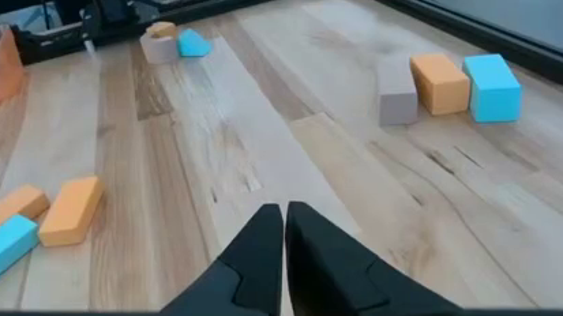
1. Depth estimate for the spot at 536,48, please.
That's 16.5 in.
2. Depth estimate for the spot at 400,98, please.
That's 14.3 in.
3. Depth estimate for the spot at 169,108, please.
That's 18.1 in.
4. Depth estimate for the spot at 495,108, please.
That's 14.0 in.
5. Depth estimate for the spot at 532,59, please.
That's 16.5 in.
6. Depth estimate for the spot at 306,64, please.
That's 19.6 in.
